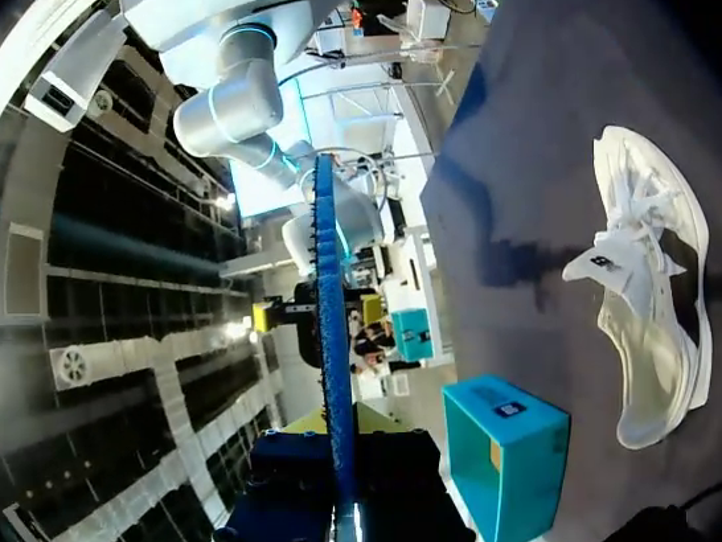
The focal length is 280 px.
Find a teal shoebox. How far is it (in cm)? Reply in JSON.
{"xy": [411, 332], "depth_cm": 154.3}
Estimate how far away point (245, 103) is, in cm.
33.2
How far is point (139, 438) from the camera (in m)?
3.342
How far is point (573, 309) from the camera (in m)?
0.314
